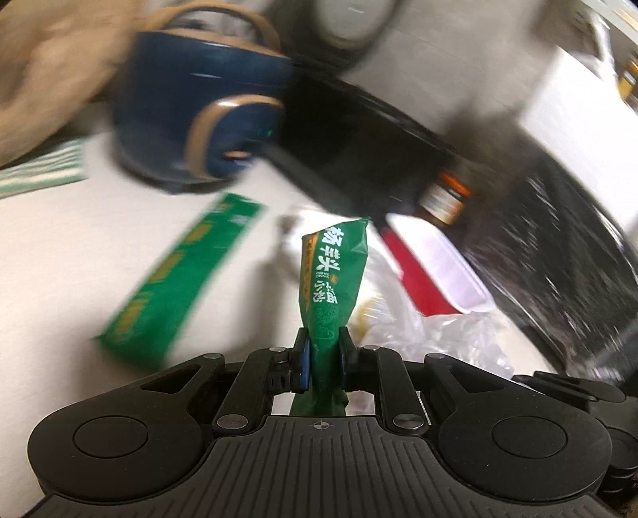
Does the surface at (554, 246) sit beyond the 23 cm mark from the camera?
yes
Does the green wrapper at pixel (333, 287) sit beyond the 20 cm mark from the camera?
no
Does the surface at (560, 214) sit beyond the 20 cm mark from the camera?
yes
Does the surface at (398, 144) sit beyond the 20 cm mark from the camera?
yes
